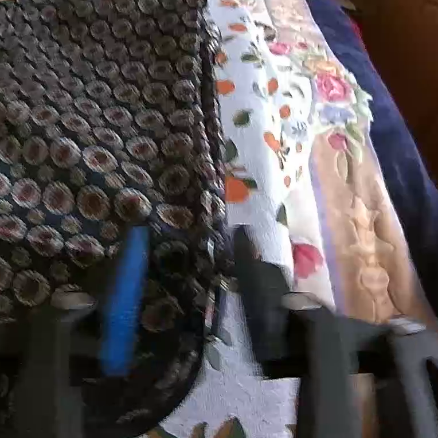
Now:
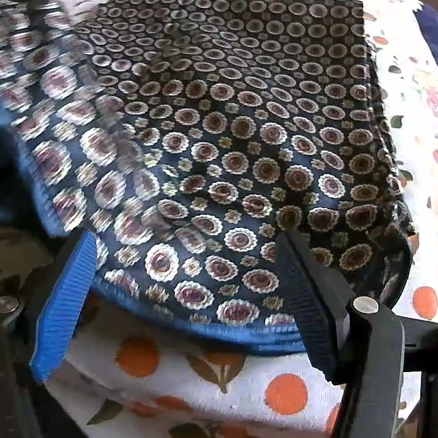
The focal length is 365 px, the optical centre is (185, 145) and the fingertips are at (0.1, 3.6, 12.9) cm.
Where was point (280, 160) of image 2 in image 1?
[71, 184]
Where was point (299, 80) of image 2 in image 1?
[115, 86]
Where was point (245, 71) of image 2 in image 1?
[51, 84]
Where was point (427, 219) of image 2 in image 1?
[278, 235]
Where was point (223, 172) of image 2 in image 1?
[12, 206]
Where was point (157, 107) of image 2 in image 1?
out of view
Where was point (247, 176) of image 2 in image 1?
[38, 207]
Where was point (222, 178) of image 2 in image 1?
[11, 212]
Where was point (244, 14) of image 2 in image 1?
[70, 20]
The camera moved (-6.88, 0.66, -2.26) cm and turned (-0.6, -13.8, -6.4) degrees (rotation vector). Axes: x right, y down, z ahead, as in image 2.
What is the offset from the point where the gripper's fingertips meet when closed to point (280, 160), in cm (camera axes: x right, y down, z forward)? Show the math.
Same point in image 1: (71, 184)
Lens distortion: small
Without the rotation = (71, 184) rotated by (0.6, 13.8, 6.4) degrees = (159, 171)
Disparity in x = 159 - 280 = -121 px
Pixels from centre = 159 - 185 = -26 px
Depth = (focal length * move right - pixels from centre * move ahead) / disparity = (365 * (-6.88) - (-26) * (-2.26)) / (-121) = (-2511.2 - 58.76) / (-121) = -2569.96 / (-121) = 21.2 cm
Right of the camera = (x - centre x) * depth / focal length = (280 - 185) * 21.2 / 365 = 5.5 cm
Down from the camera = (y - centre y) * depth / focal length = (160 - 145) * 21.2 / 365 = 0.9 cm
From the fingertips = (right, down, depth) - fingertips = (5.5, 0.9, 21.2) - (0.1, 3.6, 12.9) = (5.4, -2.7, 8.3) cm
Is that point where the fingertips would close? no
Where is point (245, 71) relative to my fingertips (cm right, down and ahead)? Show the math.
Same point in image 1: (51, 84)
Lens distortion: too large to triangulate
Depth by eye ~ 26.7 cm
Right of the camera = (x - centre x) * depth / focal length = (245 - 185) * 26.7 / 365 = 4.4 cm
Down from the camera = (y - centre y) * depth / focal length = (71 - 145) * 26.7 / 365 = -5.4 cm
From the fingertips = (right, down, depth) - fingertips = (4.4, -5.4, 26.7) - (0.1, 3.6, 12.9) = (4.3, -9.0, 13.8) cm
Is that point where the fingertips would close? no
